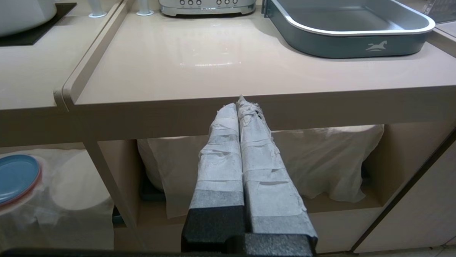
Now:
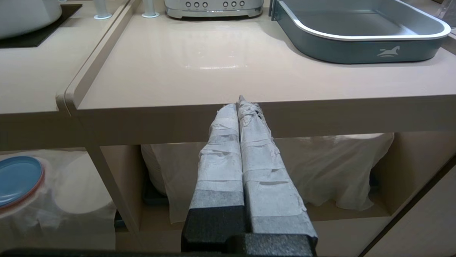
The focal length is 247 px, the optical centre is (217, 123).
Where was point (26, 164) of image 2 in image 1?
[22, 162]
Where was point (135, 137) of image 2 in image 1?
[133, 131]
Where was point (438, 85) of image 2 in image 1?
[423, 78]
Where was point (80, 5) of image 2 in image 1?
[75, 4]
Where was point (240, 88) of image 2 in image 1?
[234, 84]
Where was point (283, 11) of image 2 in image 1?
[275, 8]
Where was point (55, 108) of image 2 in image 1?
[53, 104]
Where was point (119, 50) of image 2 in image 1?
[114, 48]
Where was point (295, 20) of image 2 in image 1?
[287, 16]
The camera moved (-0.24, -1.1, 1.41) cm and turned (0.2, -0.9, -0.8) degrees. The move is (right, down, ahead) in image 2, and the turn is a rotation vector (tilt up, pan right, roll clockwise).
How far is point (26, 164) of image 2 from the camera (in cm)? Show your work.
In image 1: (22, 162)
Lens distortion: small
Corrected for the turn = (22, 162) rotated by (-0.2, 0.9, 0.8) degrees = (28, 160)
Shift in y = 160 - 164 = -4 px, too small to triangulate
Depth by eye ~ 83.1 cm
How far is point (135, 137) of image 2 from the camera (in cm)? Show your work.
In image 1: (133, 131)
Lens distortion: small
Corrected for the turn = (133, 131) rotated by (-0.2, 0.9, 0.8) degrees = (137, 131)
Shift in y = 131 - 137 = -6 px, too small to triangulate
Depth by eye ~ 47.5 cm
